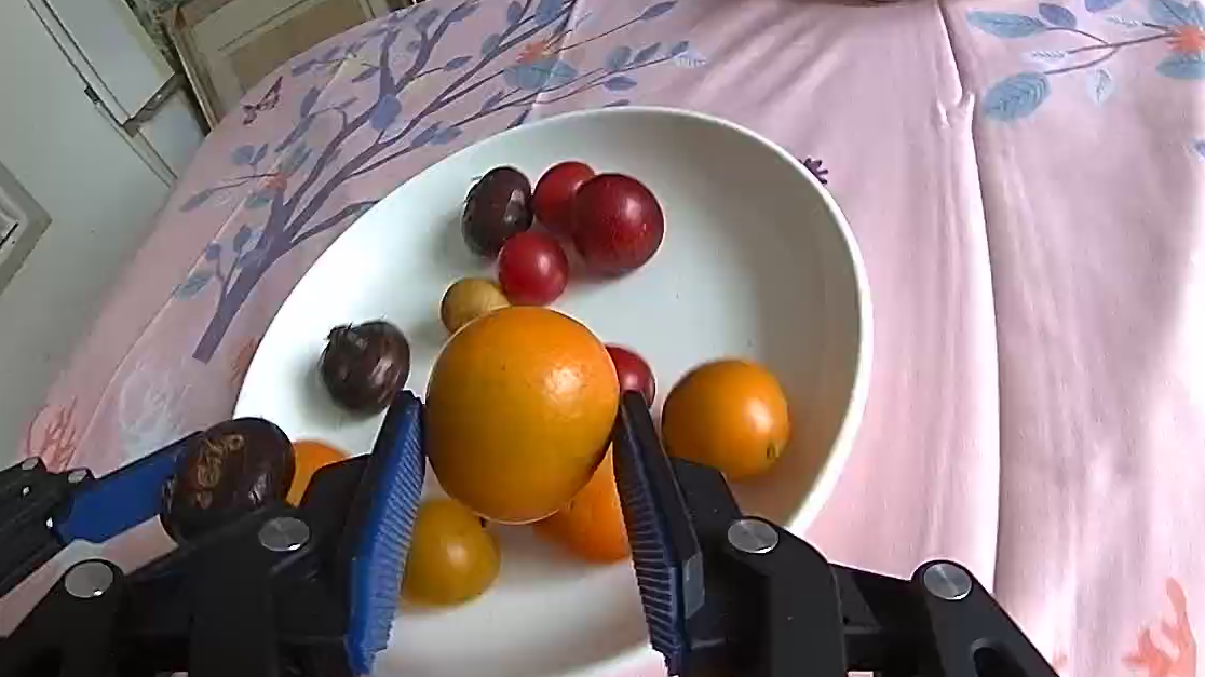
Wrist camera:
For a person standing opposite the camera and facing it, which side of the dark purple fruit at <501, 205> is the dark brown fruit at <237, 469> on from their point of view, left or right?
Right.
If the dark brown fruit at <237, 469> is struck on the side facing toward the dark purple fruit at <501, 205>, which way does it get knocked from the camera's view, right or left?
Left.
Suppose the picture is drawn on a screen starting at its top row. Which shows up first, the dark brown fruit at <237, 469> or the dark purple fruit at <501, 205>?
The dark purple fruit.
